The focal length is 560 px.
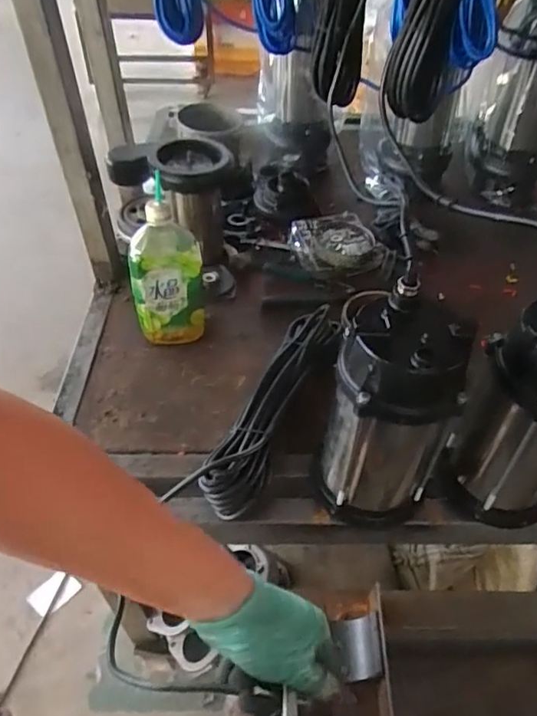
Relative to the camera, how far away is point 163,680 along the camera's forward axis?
1.247 m

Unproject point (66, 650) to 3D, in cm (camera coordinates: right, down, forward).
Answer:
(-48.5, 70.4, 132.6)

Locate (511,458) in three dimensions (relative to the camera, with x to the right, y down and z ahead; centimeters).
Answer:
(26.3, 10.9, 58.7)

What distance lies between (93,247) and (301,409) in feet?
1.591

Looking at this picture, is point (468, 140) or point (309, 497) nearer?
point (309, 497)

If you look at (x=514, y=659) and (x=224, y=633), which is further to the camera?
(x=514, y=659)

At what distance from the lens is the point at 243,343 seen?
2.947ft

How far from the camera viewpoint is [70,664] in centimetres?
131.1

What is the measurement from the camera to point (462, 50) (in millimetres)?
899

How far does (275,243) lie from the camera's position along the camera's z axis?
107.5 cm

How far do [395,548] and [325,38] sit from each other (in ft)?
3.590

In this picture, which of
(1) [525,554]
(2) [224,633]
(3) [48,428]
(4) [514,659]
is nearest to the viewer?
(3) [48,428]

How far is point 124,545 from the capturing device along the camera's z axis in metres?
0.385

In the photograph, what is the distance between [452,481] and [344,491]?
0.172m

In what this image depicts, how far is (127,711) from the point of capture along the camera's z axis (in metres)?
1.237

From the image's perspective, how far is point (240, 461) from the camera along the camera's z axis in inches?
25.44

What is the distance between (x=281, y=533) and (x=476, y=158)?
925mm

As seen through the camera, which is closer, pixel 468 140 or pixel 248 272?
pixel 248 272

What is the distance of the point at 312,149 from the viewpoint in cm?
119.9

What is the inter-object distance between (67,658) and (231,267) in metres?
1.010

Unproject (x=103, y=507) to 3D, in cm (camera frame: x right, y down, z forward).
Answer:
(-11.1, 10.2, 38.0)

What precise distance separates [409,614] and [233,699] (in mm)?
200

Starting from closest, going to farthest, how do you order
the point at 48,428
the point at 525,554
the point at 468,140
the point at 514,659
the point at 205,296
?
the point at 48,428
the point at 514,659
the point at 205,296
the point at 468,140
the point at 525,554
